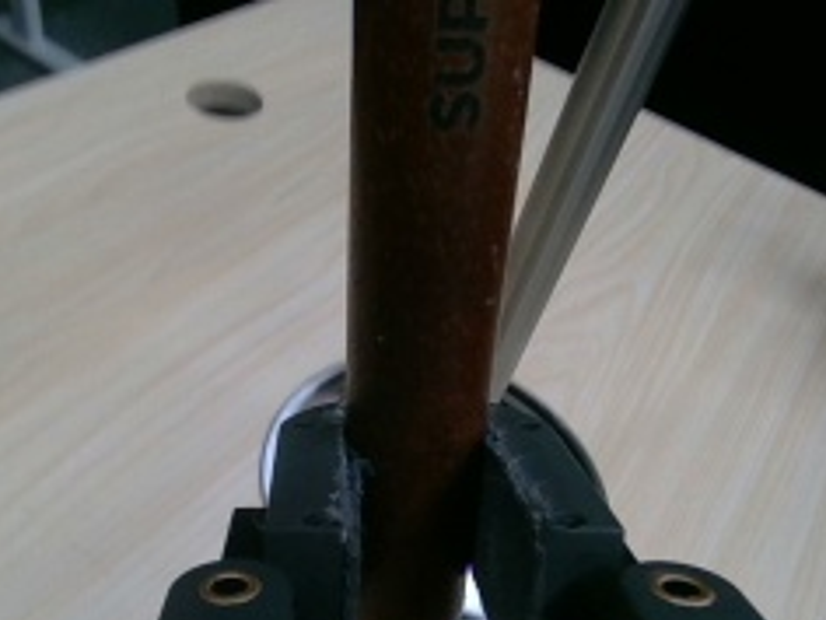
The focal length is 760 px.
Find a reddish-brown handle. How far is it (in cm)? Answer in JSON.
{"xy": [442, 50], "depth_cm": 7.1}
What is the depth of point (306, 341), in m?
0.366
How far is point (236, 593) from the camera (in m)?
0.072
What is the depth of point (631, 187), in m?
0.509
